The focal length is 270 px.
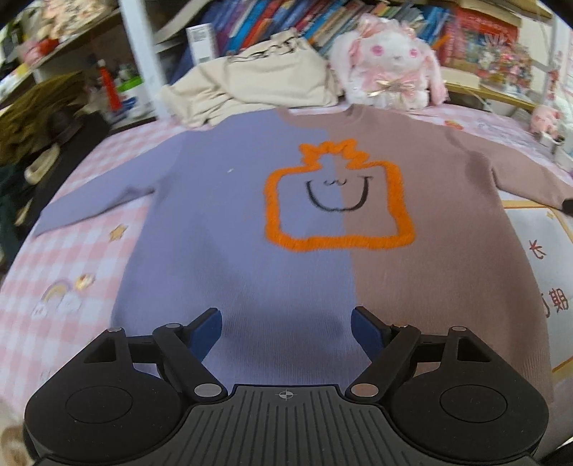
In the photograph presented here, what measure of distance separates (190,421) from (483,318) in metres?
0.209

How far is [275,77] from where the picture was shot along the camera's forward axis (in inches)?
16.59

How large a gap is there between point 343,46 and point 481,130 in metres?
0.291

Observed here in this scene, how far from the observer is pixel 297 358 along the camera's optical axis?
0.165 meters

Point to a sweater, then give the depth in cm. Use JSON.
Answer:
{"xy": [229, 229], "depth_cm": 24.3}

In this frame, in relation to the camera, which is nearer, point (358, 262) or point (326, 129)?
point (358, 262)

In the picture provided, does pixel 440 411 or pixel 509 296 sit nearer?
pixel 440 411

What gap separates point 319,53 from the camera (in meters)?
0.475

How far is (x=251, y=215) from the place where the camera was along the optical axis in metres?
0.252

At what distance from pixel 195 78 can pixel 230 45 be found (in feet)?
0.419

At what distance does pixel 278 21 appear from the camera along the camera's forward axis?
409 millimetres

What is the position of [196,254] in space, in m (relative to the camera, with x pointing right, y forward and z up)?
(-0.080, 0.227, -0.006)

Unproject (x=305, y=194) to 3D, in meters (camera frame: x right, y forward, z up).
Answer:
(0.018, 0.263, 0.053)

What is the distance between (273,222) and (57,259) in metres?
0.303

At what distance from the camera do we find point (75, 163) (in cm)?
43.0

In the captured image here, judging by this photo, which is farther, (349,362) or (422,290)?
(422,290)

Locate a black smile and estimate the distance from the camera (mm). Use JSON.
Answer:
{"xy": [337, 209], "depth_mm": 245}

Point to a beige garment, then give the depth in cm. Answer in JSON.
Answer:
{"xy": [258, 82], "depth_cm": 42.3}

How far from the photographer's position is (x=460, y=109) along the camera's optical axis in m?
0.416

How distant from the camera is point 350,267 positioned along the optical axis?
0.669 feet

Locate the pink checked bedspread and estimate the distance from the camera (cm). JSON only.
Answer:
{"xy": [68, 251], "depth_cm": 26.9}
